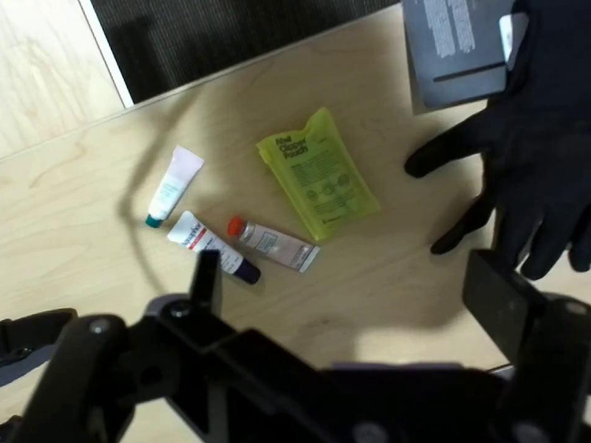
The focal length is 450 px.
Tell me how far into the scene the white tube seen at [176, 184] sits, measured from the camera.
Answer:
The camera is 13.9 in from the white tube seen at [176, 184].
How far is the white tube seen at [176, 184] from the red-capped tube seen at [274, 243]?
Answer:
Roughly 3.7 in.
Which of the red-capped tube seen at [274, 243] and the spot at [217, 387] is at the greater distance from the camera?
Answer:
The more distant is the red-capped tube seen at [274, 243].
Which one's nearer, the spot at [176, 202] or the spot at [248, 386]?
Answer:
The spot at [248, 386] is nearer.
